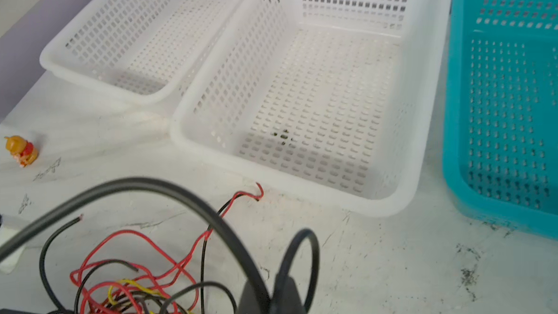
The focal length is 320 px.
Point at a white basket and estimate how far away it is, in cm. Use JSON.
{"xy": [305, 108], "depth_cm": 45.7}
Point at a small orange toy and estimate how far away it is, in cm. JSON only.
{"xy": [22, 150], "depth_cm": 49.3}
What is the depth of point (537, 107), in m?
0.398
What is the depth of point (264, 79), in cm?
49.5
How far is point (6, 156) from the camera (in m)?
0.531
